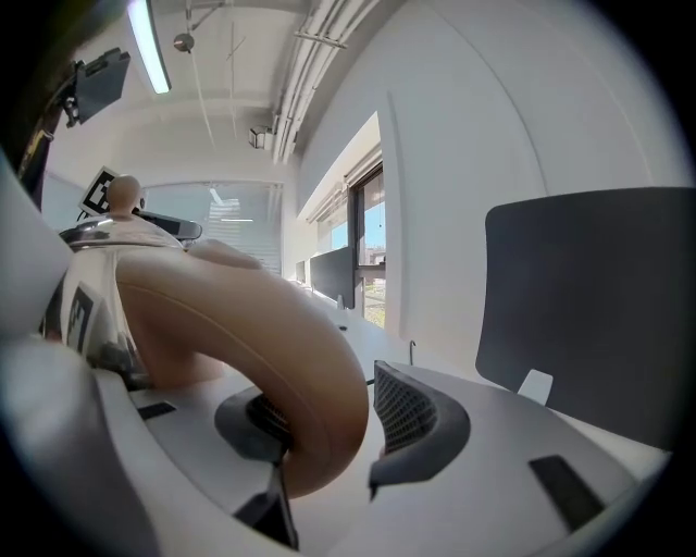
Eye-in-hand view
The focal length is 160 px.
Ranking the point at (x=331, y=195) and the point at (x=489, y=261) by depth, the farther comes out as the point at (x=331, y=195).
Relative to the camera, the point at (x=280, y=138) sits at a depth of 1.76m.
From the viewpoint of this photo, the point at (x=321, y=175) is 1.42m away.
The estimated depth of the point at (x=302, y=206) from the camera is 2.15m.
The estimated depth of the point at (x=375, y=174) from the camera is 1.13m.
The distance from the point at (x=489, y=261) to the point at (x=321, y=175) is 1.64m.
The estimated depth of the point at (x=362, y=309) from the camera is 1.53m.
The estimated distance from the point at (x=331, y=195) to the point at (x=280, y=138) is 1.28m.
